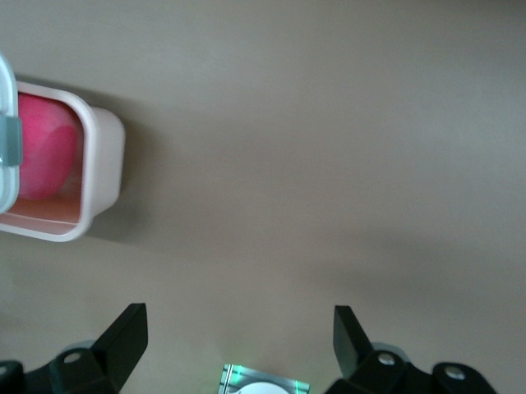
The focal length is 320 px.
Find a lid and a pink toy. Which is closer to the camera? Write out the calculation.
Lid: at (10, 122), depth ≈ 39.6 cm
Pink toy: at (50, 123), depth ≈ 48.8 cm
Depths: 39.6 < 48.8
Closer to the camera: lid
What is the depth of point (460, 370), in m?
0.095
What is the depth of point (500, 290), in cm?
60.8
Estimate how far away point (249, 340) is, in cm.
67.4
